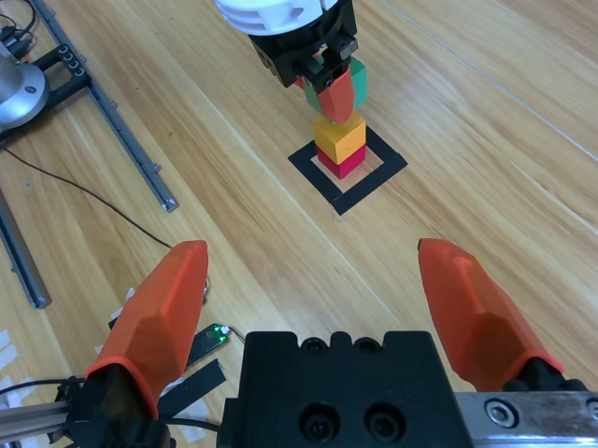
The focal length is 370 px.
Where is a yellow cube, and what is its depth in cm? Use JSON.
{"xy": [339, 140], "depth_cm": 35.9}
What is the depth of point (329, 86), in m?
0.260
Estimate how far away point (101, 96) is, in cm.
51.4
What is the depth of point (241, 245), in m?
0.424
